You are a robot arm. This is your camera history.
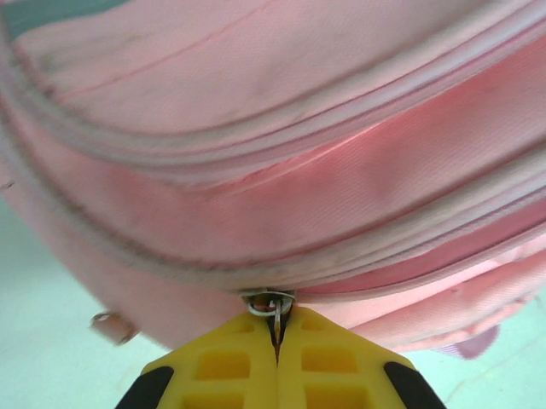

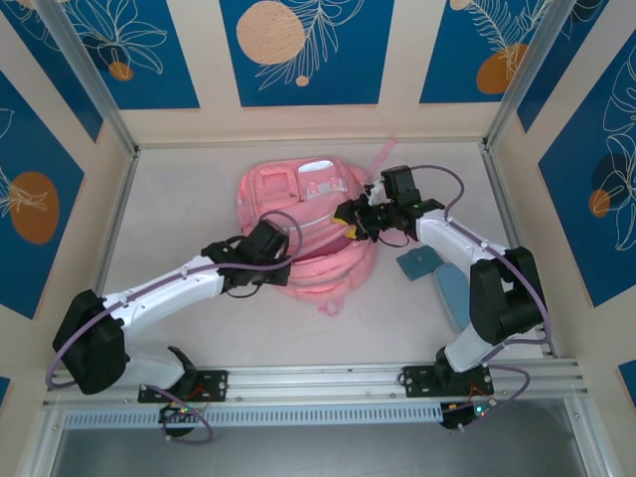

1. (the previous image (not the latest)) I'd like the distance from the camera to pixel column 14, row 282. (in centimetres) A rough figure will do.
17 cm
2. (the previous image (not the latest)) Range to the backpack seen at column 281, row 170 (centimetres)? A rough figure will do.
9 cm
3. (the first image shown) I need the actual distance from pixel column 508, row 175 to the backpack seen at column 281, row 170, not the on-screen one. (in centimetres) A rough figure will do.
5 cm
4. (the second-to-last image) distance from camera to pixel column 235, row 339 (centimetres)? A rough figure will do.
7 cm
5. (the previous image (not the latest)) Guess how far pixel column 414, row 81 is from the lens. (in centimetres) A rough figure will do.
8 cm
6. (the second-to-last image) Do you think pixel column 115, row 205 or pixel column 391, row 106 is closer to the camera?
pixel column 391, row 106
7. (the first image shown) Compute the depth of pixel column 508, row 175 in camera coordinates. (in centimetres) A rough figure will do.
8 cm
